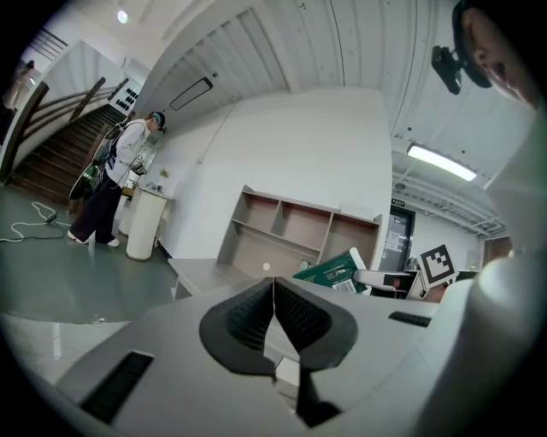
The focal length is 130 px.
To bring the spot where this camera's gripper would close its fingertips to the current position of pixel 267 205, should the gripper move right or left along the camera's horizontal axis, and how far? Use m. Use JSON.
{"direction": "left", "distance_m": 0.054}

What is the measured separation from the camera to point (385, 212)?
2.107 feet

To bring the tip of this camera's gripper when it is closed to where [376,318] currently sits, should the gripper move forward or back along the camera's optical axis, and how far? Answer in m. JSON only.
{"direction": "back", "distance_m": 0.065}

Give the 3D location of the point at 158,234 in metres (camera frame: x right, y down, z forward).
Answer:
(-1.682, 0.259, 1.519)

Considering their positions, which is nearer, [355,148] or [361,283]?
[361,283]

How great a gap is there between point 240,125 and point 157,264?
1.995 m

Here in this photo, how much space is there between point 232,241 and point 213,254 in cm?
27.5

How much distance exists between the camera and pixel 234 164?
1232mm

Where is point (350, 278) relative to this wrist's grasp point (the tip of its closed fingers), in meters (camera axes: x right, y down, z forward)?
(0.142, 0.067, 0.104)

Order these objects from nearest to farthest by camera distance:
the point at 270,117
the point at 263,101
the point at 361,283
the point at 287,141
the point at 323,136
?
the point at 361,283, the point at 323,136, the point at 287,141, the point at 270,117, the point at 263,101

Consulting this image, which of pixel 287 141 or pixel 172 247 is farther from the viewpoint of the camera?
pixel 172 247

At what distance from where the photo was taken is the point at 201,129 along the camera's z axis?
6.182 feet

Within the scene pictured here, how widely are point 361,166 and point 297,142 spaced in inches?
21.68

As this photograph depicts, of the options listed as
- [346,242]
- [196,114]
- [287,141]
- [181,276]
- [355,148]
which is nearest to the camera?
[181,276]

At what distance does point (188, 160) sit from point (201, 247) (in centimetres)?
144.9

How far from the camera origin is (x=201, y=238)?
1.159m

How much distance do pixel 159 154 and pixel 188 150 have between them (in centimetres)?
214.2

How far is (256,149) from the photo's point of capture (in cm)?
116.4

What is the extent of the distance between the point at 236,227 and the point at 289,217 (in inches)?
15.99

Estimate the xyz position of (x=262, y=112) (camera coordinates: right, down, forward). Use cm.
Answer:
(-12.8, -127.8, 131.9)

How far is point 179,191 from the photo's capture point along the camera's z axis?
5.153ft

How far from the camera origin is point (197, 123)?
6.880 feet

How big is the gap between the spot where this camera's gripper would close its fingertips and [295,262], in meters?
0.728

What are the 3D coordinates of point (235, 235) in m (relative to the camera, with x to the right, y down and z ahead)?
(-0.292, 0.143, 0.967)

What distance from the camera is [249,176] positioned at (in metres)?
1.104

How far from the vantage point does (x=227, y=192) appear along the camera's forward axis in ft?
3.813

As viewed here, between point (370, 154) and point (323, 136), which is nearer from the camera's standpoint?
point (370, 154)
